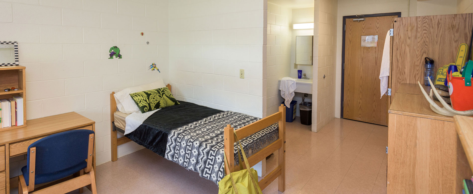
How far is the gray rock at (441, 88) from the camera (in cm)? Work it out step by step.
Endpoints: (434, 85), (448, 89)
Physical size ≈ 10.1 cm
Apparent size = √((448 − 434)² + (89 − 85)²) = 15 px
Focal length ≈ 280 px
Distance from the camera = focal length × physical size / apparent size = 280 × 10.1 / 15 = 188.5 cm
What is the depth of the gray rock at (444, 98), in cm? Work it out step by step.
Endpoints: (432, 96), (450, 101)
Physical size ≈ 12.3 cm
Apparent size = √((450 − 432)² + (101 − 96)²) = 19 px
Distance from the camera = focal length × physical size / apparent size = 280 × 12.3 / 19 = 181.3 cm
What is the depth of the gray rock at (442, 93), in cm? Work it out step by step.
Endpoints: (437, 91), (449, 95)
Physical size ≈ 8.3 cm
Apparent size = √((449 − 437)² + (95 − 91)²) = 13 px
Distance from the camera = focal length × physical size / apparent size = 280 × 8.3 / 13 = 178.8 cm
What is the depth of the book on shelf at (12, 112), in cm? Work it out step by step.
Endpoints: (11, 98), (14, 125)
Physical size ≈ 23.6 cm
Apparent size = √((14 − 11)² + (125 − 98)²) = 27 px
Distance from the camera = focal length × physical size / apparent size = 280 × 23.6 / 27 = 244.7 cm
